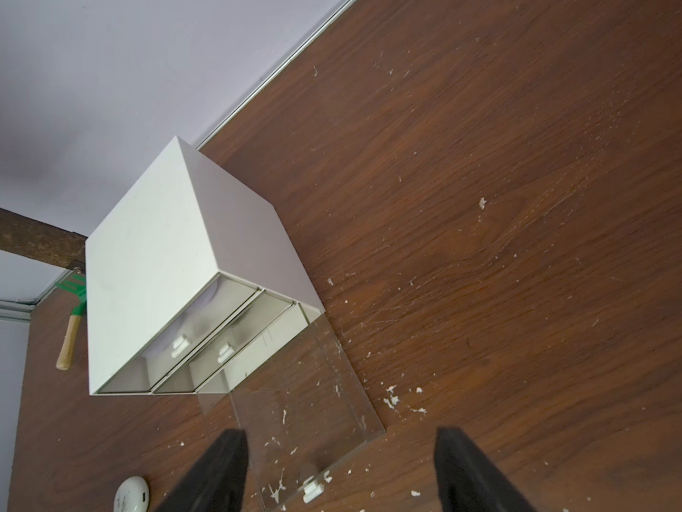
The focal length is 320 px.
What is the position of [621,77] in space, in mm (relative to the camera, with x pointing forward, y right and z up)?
(283, 236, 140)

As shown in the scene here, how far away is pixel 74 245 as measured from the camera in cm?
49.8

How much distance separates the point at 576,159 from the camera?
0.28 meters

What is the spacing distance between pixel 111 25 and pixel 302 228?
1.199 ft

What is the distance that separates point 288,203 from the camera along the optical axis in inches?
16.76

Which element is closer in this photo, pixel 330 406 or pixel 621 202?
pixel 621 202

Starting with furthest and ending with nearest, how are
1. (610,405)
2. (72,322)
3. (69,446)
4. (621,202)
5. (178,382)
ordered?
(72,322), (69,446), (178,382), (621,202), (610,405)

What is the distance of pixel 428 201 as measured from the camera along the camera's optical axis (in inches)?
12.98

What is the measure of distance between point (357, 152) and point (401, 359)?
0.771 feet

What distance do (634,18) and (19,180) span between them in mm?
842

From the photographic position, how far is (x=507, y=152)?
30.8 centimetres

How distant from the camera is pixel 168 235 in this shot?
0.880 ft

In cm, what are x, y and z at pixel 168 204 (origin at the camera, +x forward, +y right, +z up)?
(28.5, -15.7, 4.4)

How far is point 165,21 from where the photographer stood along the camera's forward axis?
0.44m

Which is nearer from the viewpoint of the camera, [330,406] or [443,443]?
[443,443]

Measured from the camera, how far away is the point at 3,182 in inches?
20.33

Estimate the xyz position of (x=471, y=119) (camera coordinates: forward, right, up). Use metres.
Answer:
(0.338, 0.133, 0.130)

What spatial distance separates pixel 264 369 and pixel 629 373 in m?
0.31

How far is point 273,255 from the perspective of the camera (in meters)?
0.32

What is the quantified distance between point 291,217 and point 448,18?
0.29 meters

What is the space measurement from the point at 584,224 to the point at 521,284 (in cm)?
6.4

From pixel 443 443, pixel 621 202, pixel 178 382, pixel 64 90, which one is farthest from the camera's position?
pixel 64 90

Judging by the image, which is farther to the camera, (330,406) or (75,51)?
(75,51)
